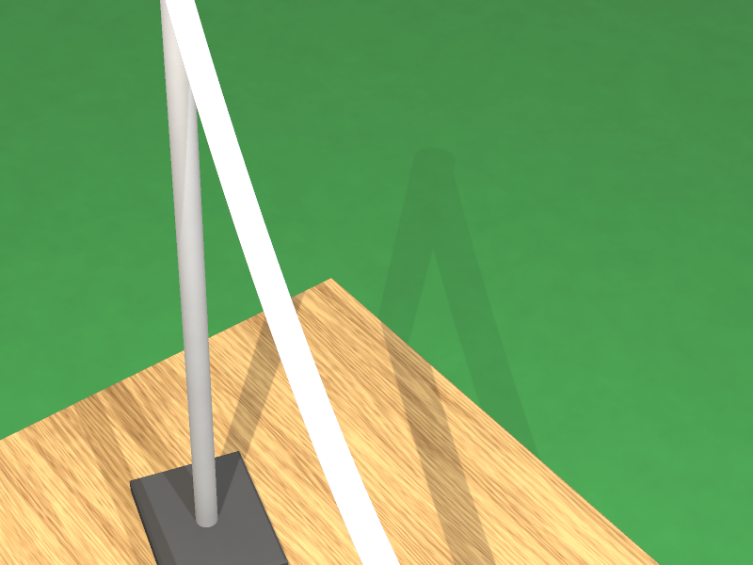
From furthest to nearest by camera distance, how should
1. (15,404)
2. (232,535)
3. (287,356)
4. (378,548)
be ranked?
(15,404) > (232,535) > (287,356) > (378,548)

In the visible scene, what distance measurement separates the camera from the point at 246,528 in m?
0.92

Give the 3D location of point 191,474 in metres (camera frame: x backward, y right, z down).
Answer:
(-0.957, -0.131, 0.135)

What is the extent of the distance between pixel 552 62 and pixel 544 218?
53.5 cm

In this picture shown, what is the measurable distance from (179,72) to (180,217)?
0.09 metres

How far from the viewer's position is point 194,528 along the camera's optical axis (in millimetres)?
921

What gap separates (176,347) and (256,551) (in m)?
1.28

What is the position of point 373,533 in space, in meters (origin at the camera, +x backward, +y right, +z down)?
(-0.549, -0.001, 0.102)

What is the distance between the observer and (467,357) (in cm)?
218.1

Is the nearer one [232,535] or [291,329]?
[291,329]

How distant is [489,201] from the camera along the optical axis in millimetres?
2493

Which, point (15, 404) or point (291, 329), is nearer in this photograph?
point (291, 329)

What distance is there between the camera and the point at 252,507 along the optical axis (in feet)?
3.08

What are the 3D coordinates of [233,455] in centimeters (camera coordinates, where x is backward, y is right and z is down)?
(-97.2, -10.2, 12.4)

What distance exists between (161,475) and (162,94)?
6.051ft

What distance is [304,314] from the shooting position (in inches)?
43.65

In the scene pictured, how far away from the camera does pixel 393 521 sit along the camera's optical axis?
95.2 centimetres

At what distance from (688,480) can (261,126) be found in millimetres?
1108

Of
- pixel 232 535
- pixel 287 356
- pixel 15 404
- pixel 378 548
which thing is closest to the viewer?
pixel 378 548

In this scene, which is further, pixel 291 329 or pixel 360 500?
pixel 291 329

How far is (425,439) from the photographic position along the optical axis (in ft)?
3.32

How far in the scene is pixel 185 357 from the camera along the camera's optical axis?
82.0 centimetres

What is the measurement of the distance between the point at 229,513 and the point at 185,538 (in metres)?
0.04
